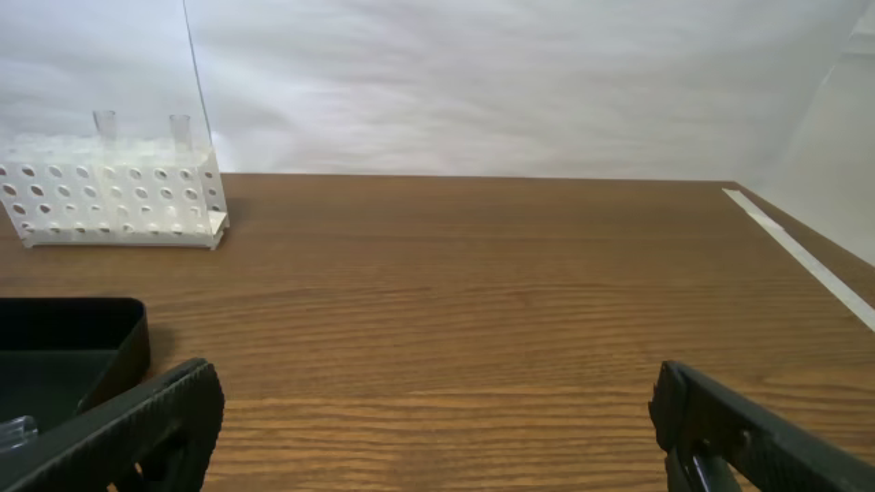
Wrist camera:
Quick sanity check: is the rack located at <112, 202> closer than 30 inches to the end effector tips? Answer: Yes.
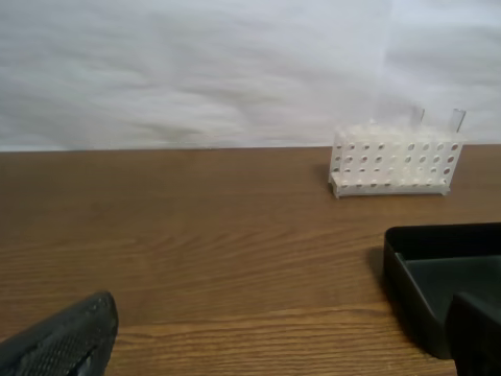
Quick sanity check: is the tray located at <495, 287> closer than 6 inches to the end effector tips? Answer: No.
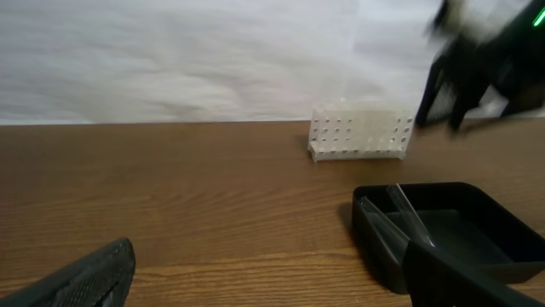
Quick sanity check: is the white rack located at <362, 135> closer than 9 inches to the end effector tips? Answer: No.
